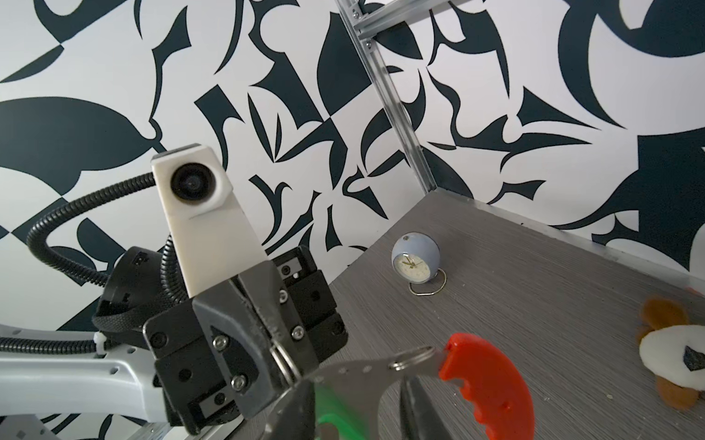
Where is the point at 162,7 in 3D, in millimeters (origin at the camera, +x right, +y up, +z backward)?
(-331, 349, -544)

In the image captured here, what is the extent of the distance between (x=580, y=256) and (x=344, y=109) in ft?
1.775

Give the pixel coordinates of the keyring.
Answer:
(493,393)

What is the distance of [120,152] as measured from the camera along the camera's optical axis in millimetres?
579

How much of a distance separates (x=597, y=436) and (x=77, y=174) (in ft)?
2.755

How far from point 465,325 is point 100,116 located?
0.708 metres

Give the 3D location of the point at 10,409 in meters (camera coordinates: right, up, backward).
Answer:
(-0.290, -0.151, -0.273)

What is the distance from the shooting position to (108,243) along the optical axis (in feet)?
2.010

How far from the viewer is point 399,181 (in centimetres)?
84.7

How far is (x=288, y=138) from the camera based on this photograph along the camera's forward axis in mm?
694

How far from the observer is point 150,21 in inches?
21.36

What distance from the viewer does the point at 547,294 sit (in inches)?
18.25

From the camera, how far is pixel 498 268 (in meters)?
0.541

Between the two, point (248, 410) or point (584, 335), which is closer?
point (248, 410)

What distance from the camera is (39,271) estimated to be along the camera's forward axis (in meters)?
0.581

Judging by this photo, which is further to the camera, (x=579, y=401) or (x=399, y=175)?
(x=399, y=175)

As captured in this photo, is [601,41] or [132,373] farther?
[601,41]

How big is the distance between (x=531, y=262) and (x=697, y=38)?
0.330 m
